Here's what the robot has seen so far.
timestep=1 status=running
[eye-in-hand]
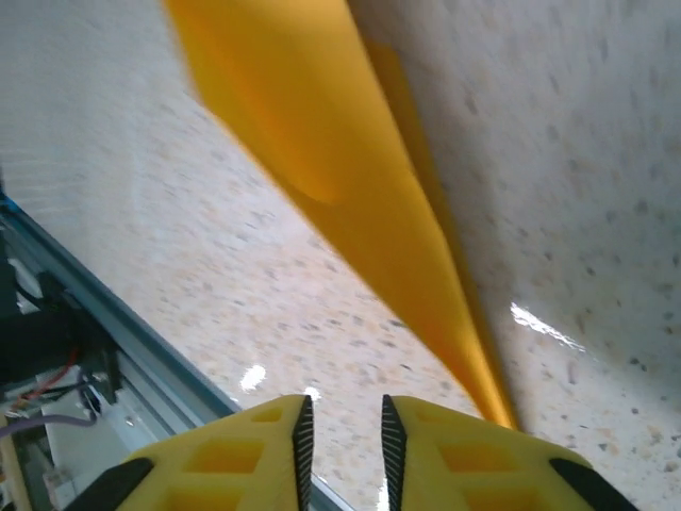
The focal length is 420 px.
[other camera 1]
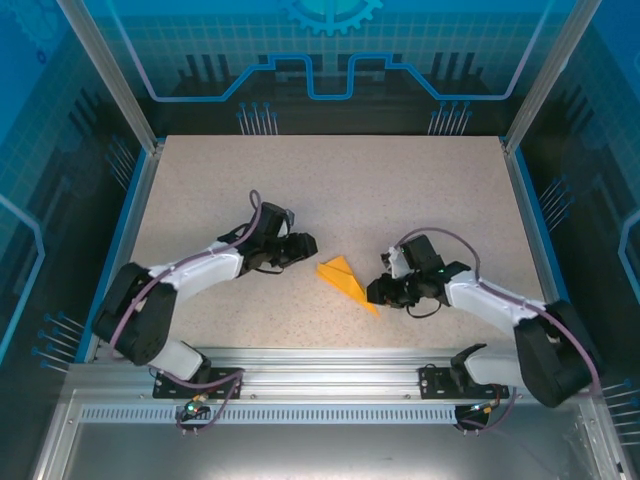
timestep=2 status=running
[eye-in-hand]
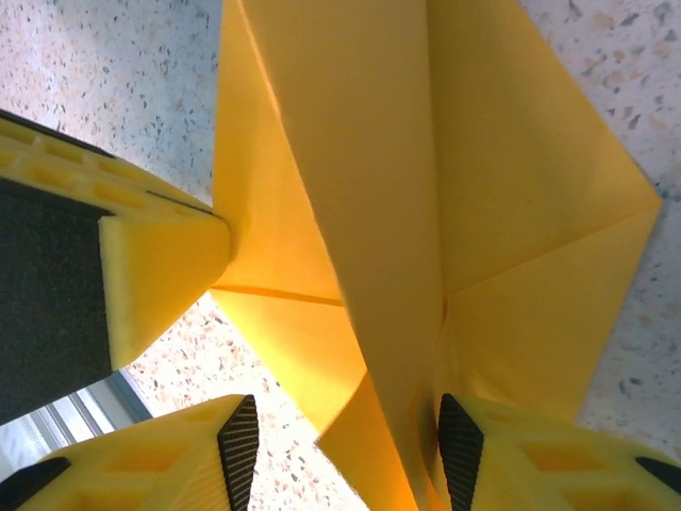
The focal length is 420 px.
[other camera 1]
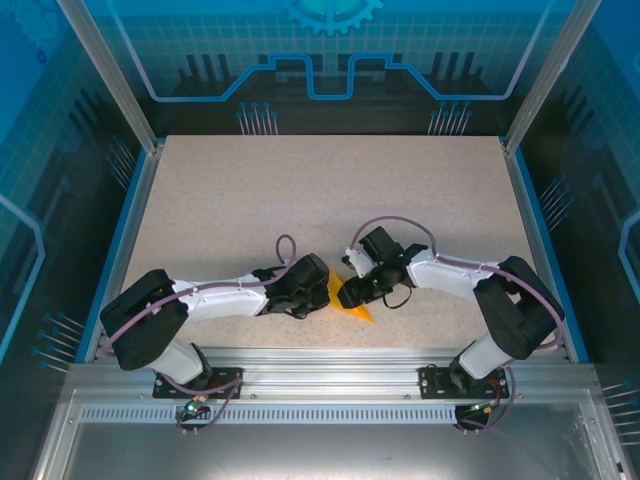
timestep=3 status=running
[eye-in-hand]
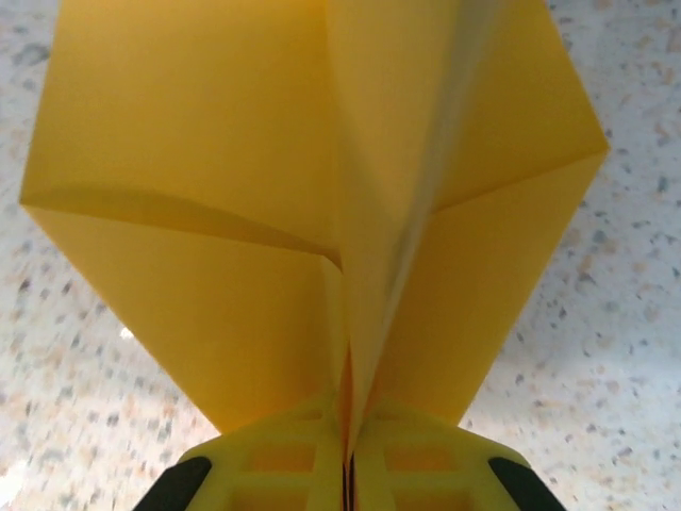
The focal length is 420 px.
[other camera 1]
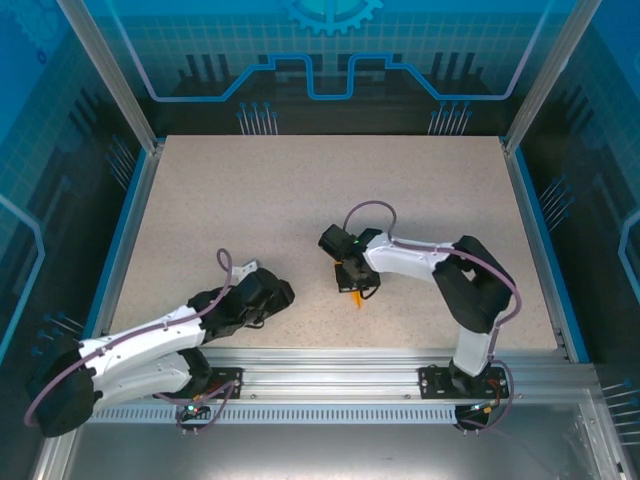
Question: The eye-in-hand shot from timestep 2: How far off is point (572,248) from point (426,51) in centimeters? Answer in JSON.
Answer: {"result_cm": 5.5}

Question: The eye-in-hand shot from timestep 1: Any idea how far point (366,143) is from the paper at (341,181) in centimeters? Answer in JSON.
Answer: {"result_cm": 1.7}

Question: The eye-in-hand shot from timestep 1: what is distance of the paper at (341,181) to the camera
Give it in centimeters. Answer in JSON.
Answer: {"result_cm": 14.4}

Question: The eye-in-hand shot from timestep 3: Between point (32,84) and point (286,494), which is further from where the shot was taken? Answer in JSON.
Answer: {"result": "point (32,84)"}

